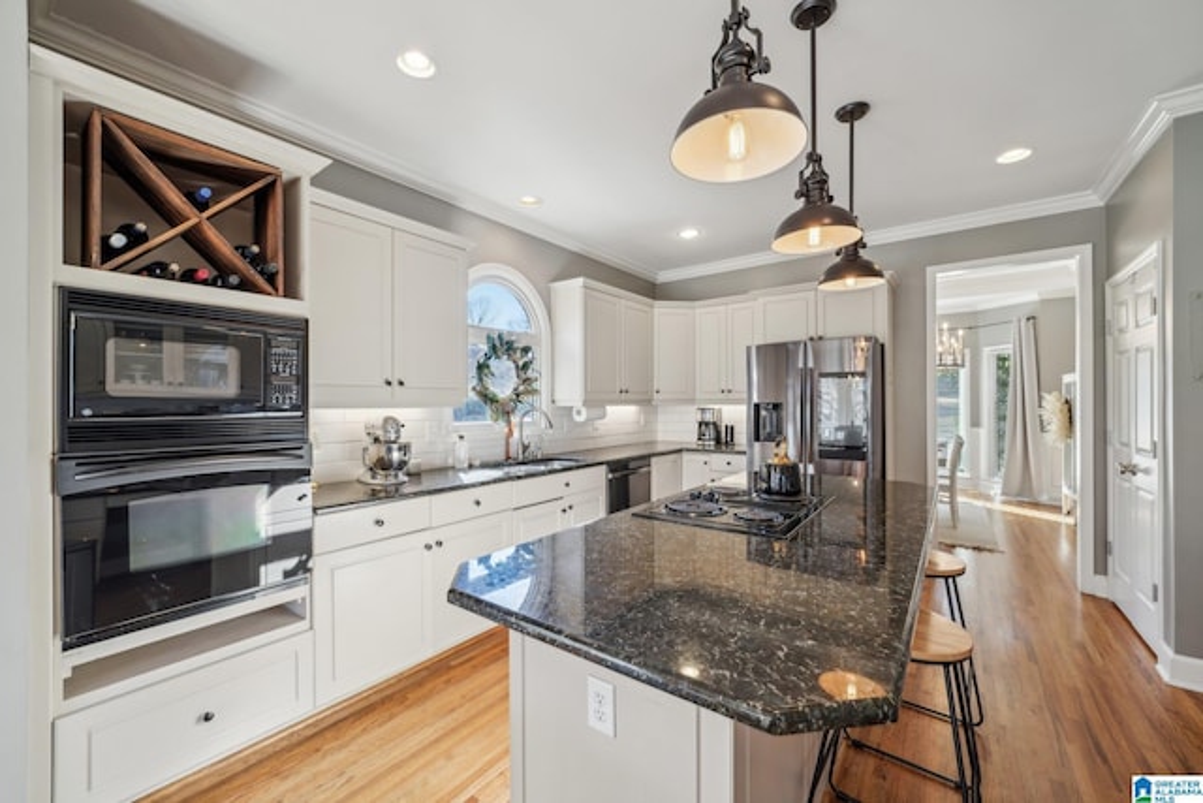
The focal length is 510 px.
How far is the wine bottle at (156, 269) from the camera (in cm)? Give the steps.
Edge pixels: (133, 270), (177, 277)
Actual size ≈ 15.3 cm
Size in pixels = √((177 − 133)² + (277 − 270)²) = 45 px
Depth = focal length × actual size / size in pixels = 510 × 15.3 / 45 = 173.4 cm
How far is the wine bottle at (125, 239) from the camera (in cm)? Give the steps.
Edge pixels: (101, 250), (147, 226)
Actual size ≈ 17.5 cm
Size in pixels = √((147 − 101)² + (250 − 226)²) = 52 px
Depth = focal length × actual size / size in pixels = 510 × 17.5 / 52 = 171.6 cm
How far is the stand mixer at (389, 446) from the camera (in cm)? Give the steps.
Edge pixels: (386, 415), (386, 485)
Actual size ≈ 36.9 cm
Size in pixels = 485 − 415 = 70 px
Depth = focal length × actual size / size in pixels = 510 × 36.9 / 70 = 268.8 cm
